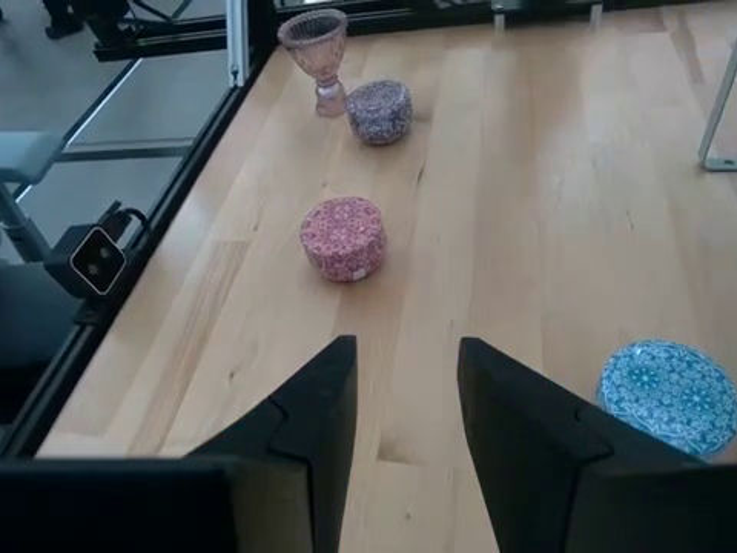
the blue holder at pixel (670, 395) or the spot at pixel (733, 111) farther away - The spot at pixel (733, 111)
the spot at pixel (43, 83) or the spot at pixel (389, 444) farther away - The spot at pixel (43, 83)
the spot at pixel (642, 36) or the spot at pixel (479, 148) farther away - The spot at pixel (642, 36)
the spot at pixel (163, 51) or the spot at pixel (668, 334) farther away - The spot at pixel (163, 51)
point-to-point distance the blue holder at pixel (670, 395)–the spot at pixel (479, 148) - 11 in
distance between the spot at pixel (668, 334) and the spot at pixel (389, 444) - 7 in
3D distance between the spot at pixel (163, 51) and the spot at pixel (733, 111) - 28 in
